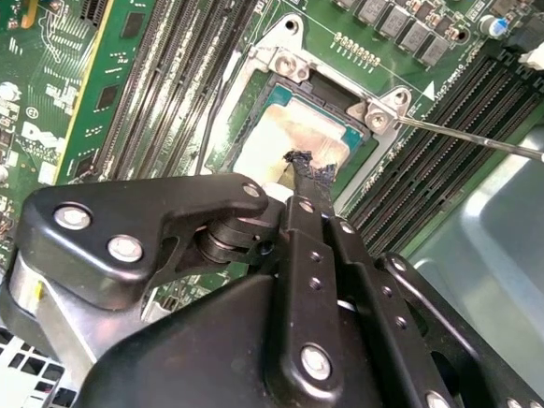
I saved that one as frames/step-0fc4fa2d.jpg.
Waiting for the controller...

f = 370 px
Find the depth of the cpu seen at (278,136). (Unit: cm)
about 16.3 centimeters
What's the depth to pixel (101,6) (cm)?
about 13.4 centimeters
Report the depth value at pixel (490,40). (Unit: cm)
about 14.9 centimeters
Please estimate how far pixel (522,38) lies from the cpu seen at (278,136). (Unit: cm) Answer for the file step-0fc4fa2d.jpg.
about 9.9 centimeters
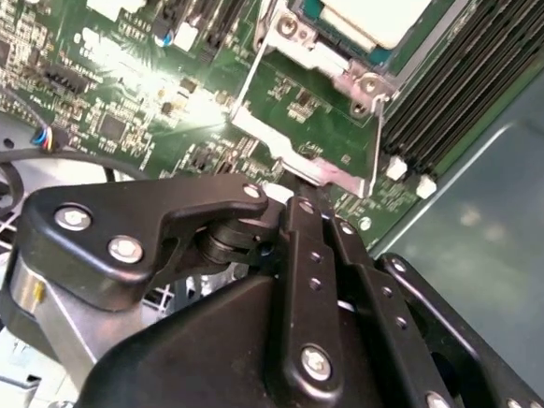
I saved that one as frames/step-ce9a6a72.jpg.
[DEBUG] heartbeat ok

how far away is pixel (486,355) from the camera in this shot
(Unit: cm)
about 9.4 centimeters
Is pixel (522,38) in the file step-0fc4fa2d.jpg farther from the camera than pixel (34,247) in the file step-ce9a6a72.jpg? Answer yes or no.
yes
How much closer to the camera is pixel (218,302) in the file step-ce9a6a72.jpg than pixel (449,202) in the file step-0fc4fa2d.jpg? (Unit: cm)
11.4 centimeters
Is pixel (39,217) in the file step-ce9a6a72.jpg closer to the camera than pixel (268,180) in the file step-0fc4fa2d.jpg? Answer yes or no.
yes
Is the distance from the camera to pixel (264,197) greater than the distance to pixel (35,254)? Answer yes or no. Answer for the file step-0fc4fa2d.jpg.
yes
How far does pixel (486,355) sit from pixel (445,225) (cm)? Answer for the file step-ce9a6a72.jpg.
about 10.3 centimeters
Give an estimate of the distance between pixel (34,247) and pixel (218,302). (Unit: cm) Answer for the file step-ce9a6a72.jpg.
about 3.5 centimeters
